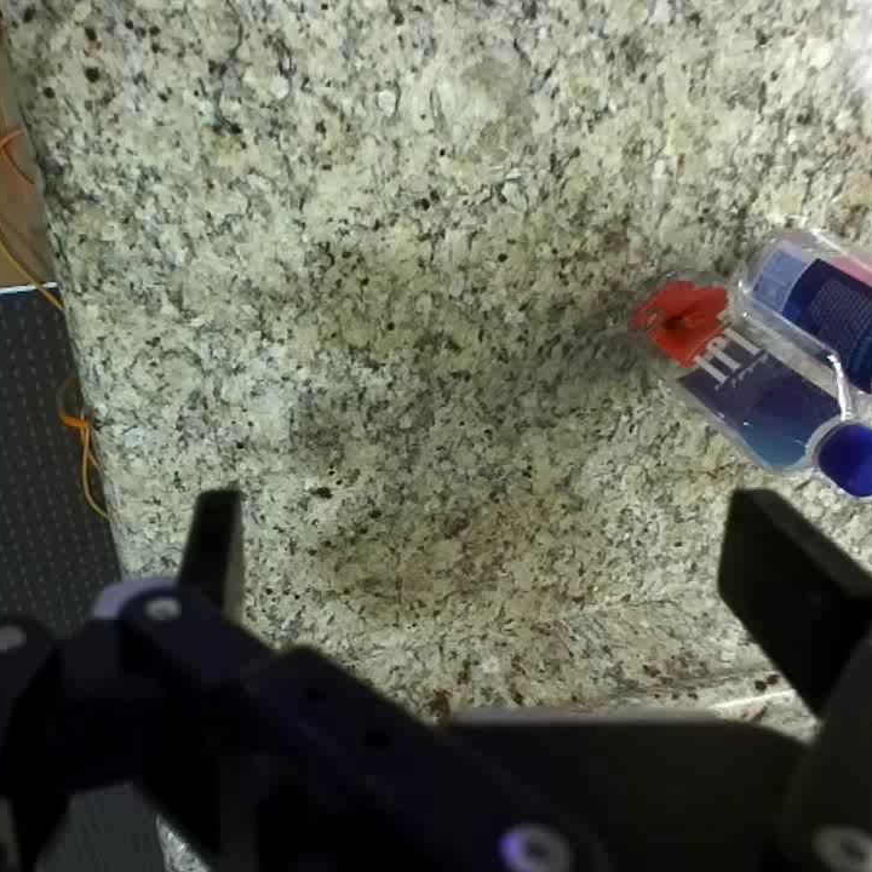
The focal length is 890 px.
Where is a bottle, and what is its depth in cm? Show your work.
Pixel: (756, 377)
Edges: (730, 438), (811, 341)
Size in the image = √((811 − 730)² + (438 − 341)²) = 126 px
Physical size ≈ 6.2 cm
Distance from the camera = focal length × physical size ÷ size in the image = 890 × 6.2 ÷ 126 = 43.8 cm
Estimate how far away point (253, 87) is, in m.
0.43
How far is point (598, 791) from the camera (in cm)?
8.7
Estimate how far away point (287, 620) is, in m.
0.62
